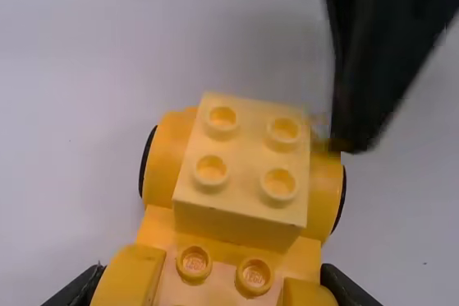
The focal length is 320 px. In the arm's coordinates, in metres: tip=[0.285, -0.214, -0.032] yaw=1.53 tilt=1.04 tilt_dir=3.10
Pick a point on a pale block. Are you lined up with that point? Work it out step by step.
Pale block: at (241, 164)
Where the gripper would land if lowered vertically: (204, 284)
Offset right in the image ≈ 0.008 m
Offset up in the image ≈ 0.018 m
Image right, in the arm's axes = (cos(yaw), sin(yaw)) = (cos(1.53), sin(1.53)) = (0.041, 0.999)
Image up, in the arm's axes = (-sin(yaw), cos(yaw)) = (-0.999, 0.041)
Move = offset right × image right + offset up × image up = 0.008 × (0.041, 0.999) + 0.018 × (-0.999, 0.041) = (-0.018, 0.009) m
New position = tip + move = (0.285, -0.214) + (-0.018, 0.009) = (0.267, -0.205) m
Length of the move = √((-0.018)² + 0.009²) = 0.02012 m
Lined up (within 0.02 m)? 0.02012 ≥ 0.02, so no
